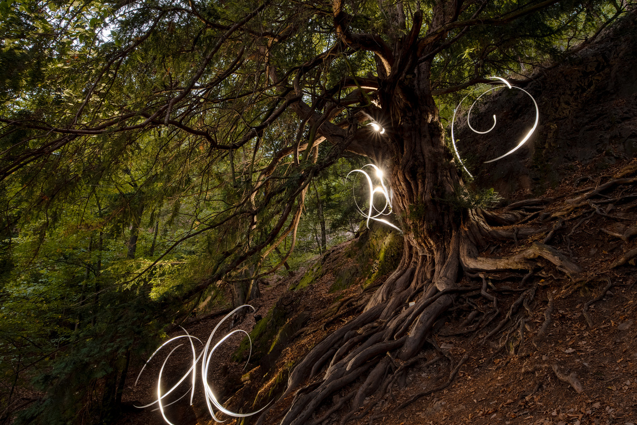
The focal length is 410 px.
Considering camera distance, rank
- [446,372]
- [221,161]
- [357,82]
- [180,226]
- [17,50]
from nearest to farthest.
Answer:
[17,50], [446,372], [357,82], [221,161], [180,226]

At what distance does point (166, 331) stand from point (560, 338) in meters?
4.97

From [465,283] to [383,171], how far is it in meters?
2.38

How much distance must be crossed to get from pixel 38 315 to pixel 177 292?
14.5ft

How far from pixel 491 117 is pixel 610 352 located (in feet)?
23.4

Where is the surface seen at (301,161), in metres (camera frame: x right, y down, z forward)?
(-0.22, -0.69, 5.42)

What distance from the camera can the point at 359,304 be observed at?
296 inches

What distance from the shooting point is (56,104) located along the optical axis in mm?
4636

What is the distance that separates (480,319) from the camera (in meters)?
5.35

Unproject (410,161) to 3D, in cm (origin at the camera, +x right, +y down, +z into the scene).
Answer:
(151, -84, 656)

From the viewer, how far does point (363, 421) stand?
4.83 m

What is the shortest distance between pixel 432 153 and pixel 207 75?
3753 millimetres

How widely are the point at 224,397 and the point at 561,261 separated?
23.4 feet

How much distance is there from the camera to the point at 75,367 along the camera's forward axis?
5.41m

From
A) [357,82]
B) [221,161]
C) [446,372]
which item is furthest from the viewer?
[221,161]

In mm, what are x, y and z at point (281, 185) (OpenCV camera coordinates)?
(-482, -376, 5438)

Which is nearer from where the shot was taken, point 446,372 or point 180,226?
point 446,372

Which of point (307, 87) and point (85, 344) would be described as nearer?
point (85, 344)

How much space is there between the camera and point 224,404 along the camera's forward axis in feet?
28.0

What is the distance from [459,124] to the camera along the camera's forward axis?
10.6m

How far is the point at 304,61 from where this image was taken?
6.35m

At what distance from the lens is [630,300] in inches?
162

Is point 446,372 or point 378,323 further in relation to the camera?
point 378,323
